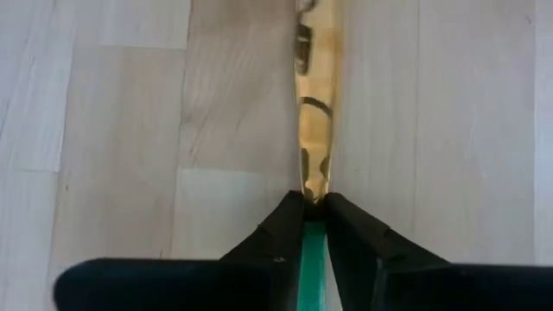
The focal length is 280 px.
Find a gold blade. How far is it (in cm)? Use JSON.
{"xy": [320, 34], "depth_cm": 10.5}
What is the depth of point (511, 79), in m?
0.110
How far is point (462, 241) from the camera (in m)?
0.108
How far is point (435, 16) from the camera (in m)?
0.111
